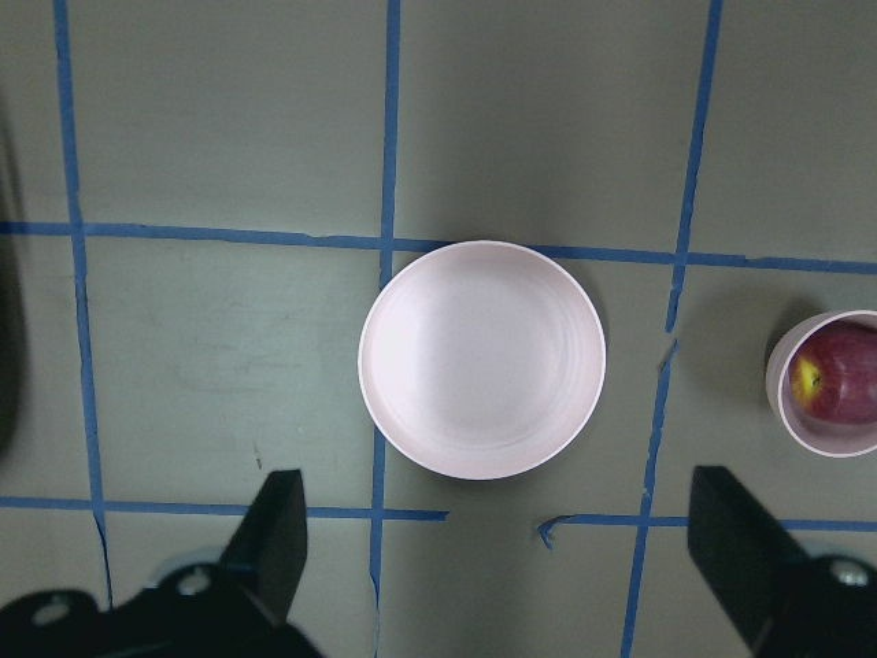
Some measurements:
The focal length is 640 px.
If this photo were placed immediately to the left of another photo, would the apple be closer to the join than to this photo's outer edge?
yes
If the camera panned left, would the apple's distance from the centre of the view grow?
yes
